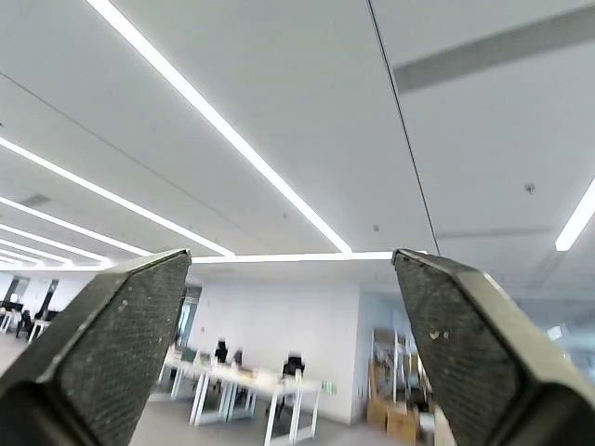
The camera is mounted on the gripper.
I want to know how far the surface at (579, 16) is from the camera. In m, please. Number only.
1.013
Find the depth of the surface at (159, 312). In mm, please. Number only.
78
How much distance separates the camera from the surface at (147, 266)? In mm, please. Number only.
75
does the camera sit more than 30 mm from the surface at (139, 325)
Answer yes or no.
Yes.
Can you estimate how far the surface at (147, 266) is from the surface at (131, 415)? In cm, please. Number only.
3.5
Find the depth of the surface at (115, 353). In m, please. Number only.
0.061
